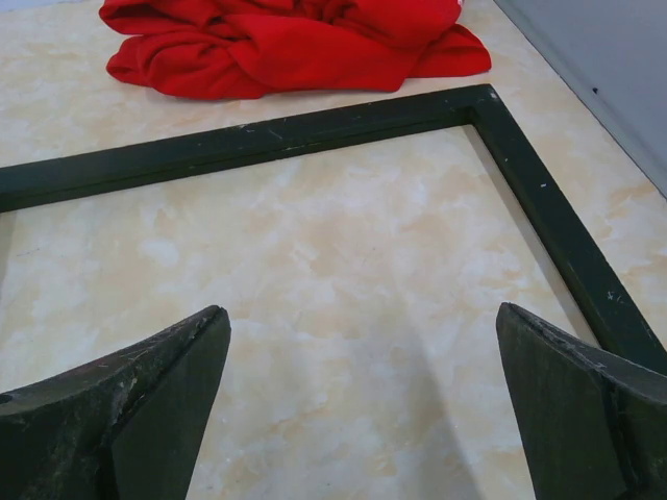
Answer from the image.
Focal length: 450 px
Depth reading at the spot at x=477, y=101?
Answer: Roughly 11.4 in.
Depth reading at the spot at x=553, y=476?
Answer: Roughly 4.0 in.
Depth reading at the spot at x=621, y=299?
Answer: Roughly 8.1 in.
